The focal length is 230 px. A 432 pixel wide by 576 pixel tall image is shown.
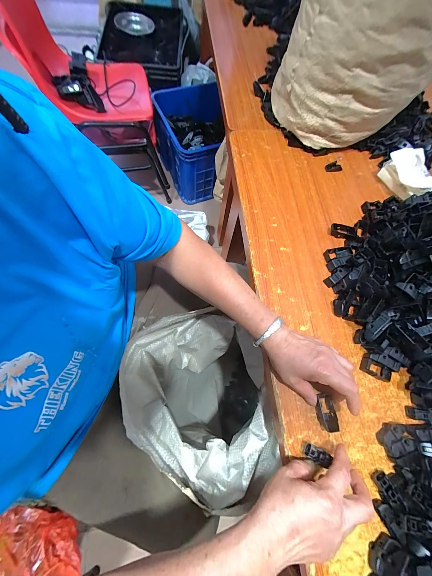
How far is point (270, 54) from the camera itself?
2.317 ft

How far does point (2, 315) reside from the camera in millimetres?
208

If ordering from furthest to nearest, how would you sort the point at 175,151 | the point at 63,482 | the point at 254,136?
the point at 175,151
the point at 254,136
the point at 63,482

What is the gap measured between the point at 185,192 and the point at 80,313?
1.058 metres

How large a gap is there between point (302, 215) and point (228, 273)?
0.251 metres

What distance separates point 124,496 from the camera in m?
0.363

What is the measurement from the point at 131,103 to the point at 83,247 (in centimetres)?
94.6

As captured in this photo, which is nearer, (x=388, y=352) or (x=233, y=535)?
(x=233, y=535)

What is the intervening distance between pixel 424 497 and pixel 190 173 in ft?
3.797

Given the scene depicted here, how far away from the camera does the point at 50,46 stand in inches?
30.54

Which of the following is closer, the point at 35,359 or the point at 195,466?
the point at 35,359

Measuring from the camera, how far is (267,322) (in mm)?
340

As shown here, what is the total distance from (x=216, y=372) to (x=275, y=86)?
0.887m

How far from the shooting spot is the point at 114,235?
24.4 cm

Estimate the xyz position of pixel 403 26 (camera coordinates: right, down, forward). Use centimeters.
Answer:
(29.3, -41.0, 35.5)

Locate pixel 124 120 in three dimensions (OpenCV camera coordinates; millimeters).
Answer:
(-315, -580, 785)

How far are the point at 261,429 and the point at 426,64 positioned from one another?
0.707 meters

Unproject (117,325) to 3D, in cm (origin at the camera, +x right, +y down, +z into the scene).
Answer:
(-15.6, 6.0, 36.0)

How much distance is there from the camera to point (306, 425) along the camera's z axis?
1.123 feet

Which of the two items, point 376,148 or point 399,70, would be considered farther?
point 376,148

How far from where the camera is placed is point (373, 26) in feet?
1.207

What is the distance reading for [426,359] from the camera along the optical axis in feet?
1.145

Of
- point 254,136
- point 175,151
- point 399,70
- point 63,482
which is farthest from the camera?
point 175,151
